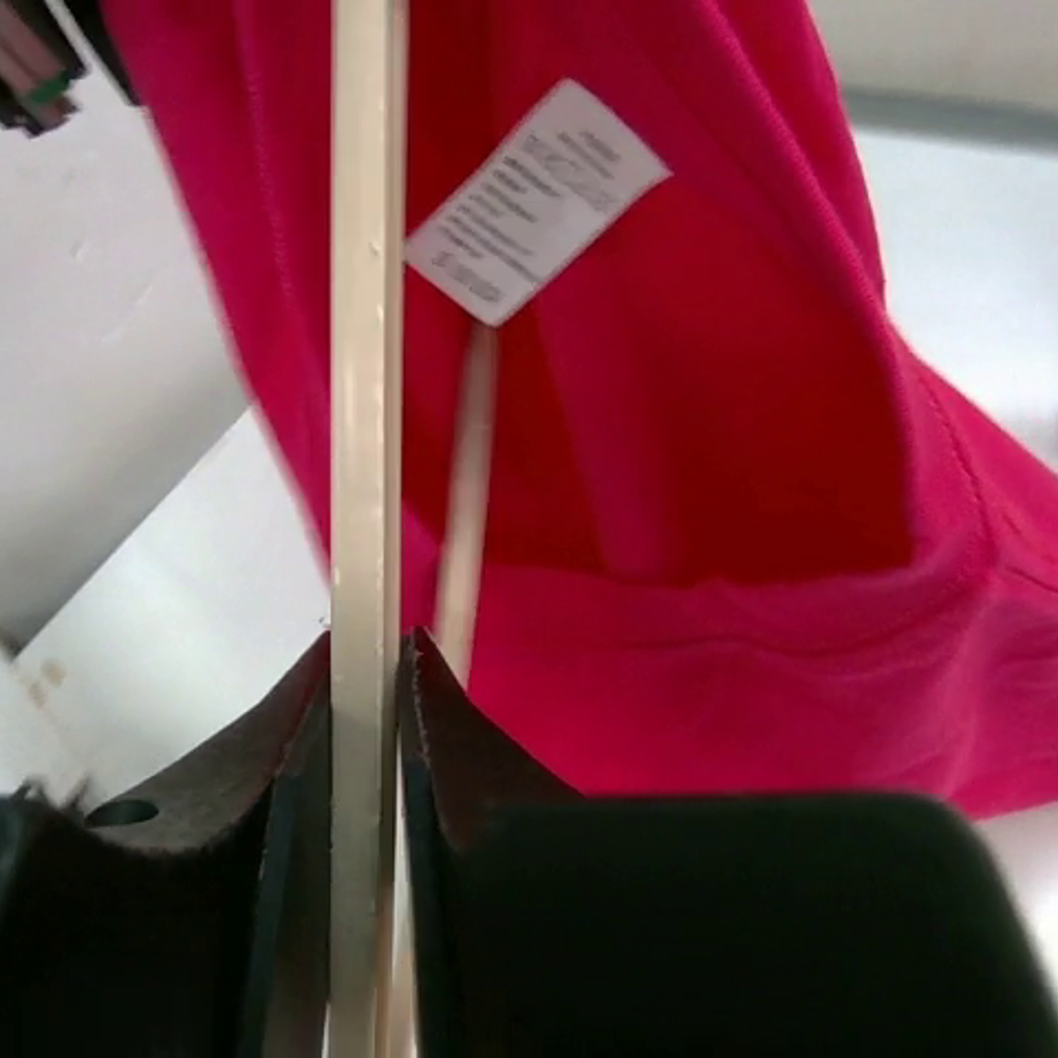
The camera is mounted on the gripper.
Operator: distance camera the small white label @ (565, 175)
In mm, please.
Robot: 149 millimeters.
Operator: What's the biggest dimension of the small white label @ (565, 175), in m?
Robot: 0.041 meters.
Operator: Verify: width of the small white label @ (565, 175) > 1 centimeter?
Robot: Yes.
